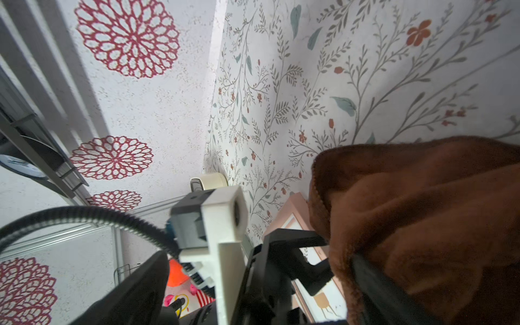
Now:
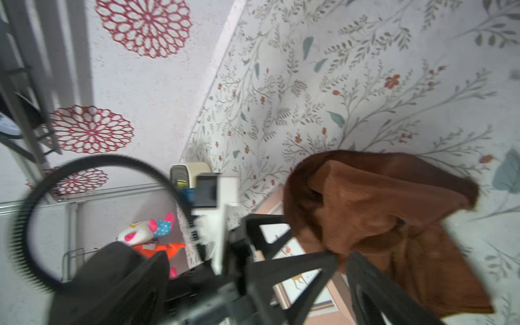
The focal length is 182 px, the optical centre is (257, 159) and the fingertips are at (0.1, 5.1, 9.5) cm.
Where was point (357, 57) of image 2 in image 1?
[360, 12]
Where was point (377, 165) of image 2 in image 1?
[418, 160]
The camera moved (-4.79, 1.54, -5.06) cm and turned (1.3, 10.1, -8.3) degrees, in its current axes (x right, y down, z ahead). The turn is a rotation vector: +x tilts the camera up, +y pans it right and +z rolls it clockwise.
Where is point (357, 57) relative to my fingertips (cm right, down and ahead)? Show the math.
Match in image 1: (360, 12)
Lens distortion: small
Corrected for the turn = (360, 12) rotated by (-1.3, -10.1, 8.3) degrees = (337, 43)
Disparity in x = 337 − 357 = -20 px
Pixels from centre = 337 − 257 = 80 px
Depth = (focal length × move right − pixels from centre × move ahead) ÷ disparity = (182 × (-4.79) − 80 × (-5.06)) ÷ (-20) = (-871.78 − (-404.8)) ÷ (-20) = -466.98 ÷ (-20) = 23.3 cm
Right of the camera ≈ 12.9 cm
Down from the camera ≈ -12.1 cm
From the fingertips = (right, down, depth) − fingertips = (12.9, -12.1, 23.3) − (0.1, 5.1, 9.5) = (12.8, -17.2, 13.8) cm
Between the fingers? no
